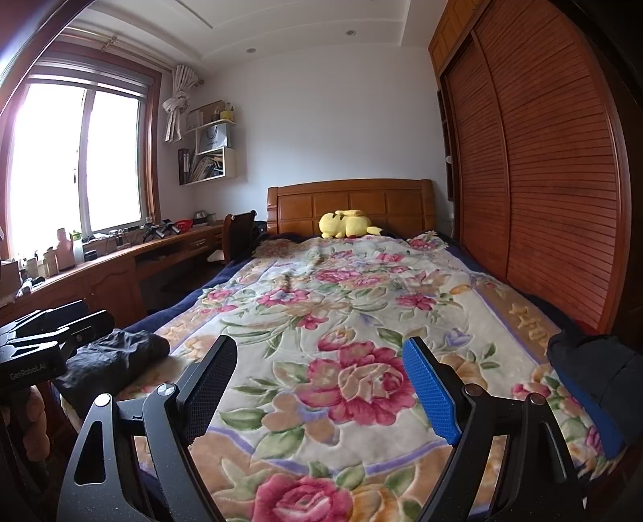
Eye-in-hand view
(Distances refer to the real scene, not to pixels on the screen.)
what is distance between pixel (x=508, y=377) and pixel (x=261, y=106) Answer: Close to 264.8 cm.
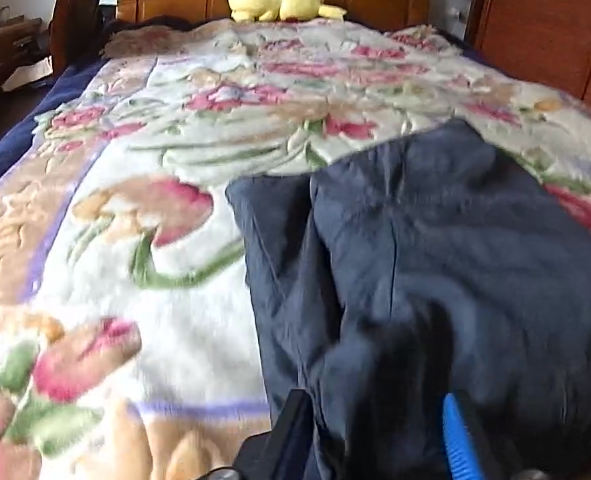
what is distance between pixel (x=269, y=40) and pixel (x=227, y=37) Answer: Close to 14.2 cm.
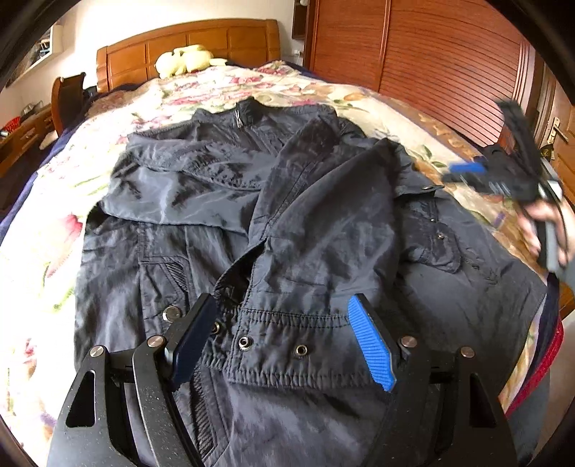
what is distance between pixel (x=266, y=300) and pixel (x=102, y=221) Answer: Close to 23.4 cm.
